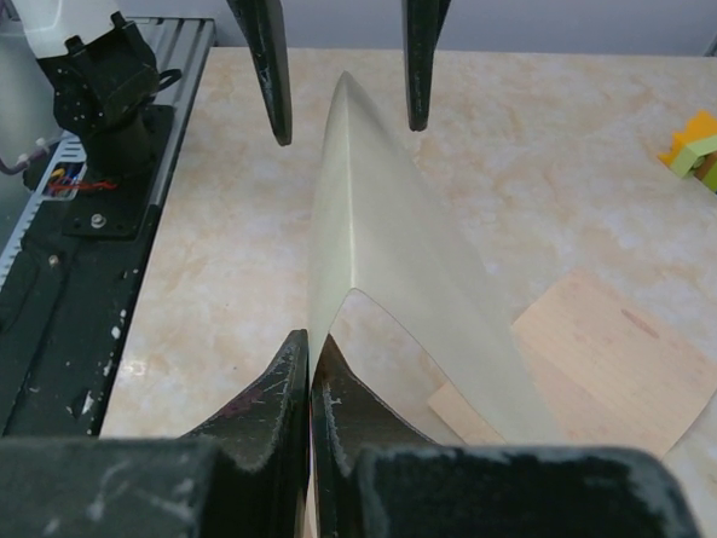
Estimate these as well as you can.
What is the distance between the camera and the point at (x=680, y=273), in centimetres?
Approximately 49.2 centimetres.
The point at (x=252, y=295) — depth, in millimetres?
Approximately 451 millimetres.
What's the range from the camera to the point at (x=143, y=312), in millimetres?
Approximately 432 millimetres.
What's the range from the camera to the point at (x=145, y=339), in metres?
Approximately 0.418 metres.
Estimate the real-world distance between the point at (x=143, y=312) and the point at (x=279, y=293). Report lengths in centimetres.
Approximately 11.7 centimetres.
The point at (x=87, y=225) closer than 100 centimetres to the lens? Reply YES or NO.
YES.
